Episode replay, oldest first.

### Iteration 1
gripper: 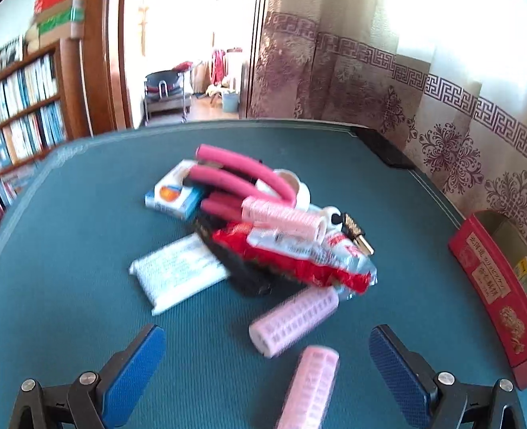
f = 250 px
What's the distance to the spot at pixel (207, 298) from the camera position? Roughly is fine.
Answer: 19 cm
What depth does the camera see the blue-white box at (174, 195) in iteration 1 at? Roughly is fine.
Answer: 26 cm
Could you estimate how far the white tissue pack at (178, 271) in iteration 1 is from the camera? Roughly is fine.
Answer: 19 cm

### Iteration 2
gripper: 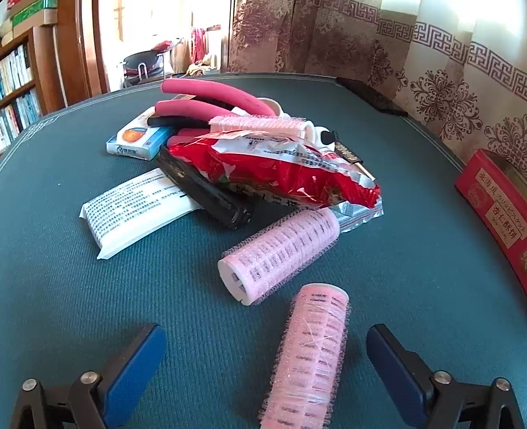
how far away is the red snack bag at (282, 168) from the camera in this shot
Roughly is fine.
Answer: 12 cm
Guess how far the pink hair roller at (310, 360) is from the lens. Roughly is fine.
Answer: 8 cm
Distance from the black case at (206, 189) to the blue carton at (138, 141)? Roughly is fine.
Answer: 11 cm
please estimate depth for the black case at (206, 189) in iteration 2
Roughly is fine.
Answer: 15 cm
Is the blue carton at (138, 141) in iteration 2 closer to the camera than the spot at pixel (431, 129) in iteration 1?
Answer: Yes
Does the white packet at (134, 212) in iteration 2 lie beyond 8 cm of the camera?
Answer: Yes
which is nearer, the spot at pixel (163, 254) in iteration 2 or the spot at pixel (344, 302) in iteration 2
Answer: The spot at pixel (344, 302) in iteration 2
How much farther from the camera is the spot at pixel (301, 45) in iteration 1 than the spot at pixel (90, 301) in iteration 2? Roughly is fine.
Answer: 32 cm
